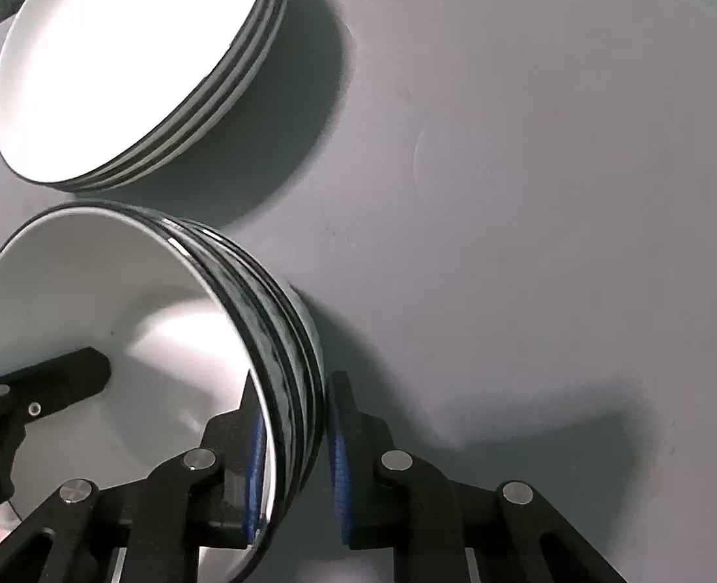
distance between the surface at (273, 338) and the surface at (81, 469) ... 4.0 inches.
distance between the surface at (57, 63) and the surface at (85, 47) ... 0.8 inches.
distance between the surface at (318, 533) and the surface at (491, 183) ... 6.6 inches.
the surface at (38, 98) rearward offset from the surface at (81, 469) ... 1.4 inches.
